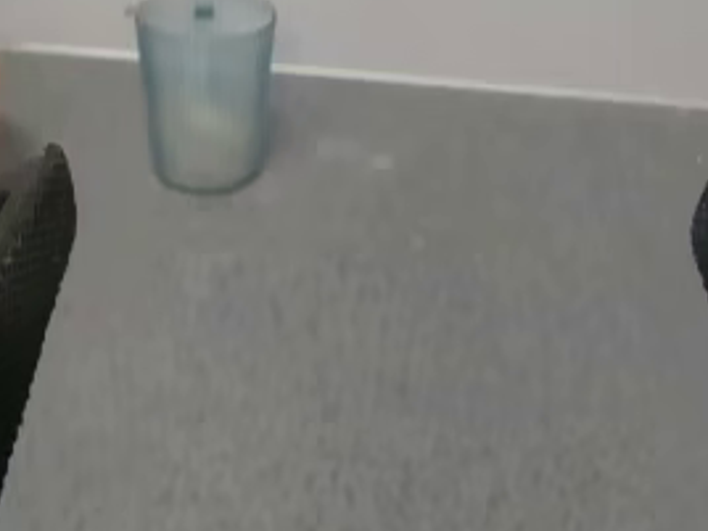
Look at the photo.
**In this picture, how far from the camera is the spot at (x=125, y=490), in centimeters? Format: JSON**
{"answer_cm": 36.0}

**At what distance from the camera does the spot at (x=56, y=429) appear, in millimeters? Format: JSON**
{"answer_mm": 382}

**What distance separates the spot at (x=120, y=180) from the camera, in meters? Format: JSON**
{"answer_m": 0.548}

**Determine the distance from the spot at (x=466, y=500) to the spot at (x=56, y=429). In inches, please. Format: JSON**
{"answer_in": 7.2}

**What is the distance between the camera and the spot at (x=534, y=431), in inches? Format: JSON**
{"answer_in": 16.2}

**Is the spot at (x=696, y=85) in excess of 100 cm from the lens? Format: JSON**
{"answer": false}

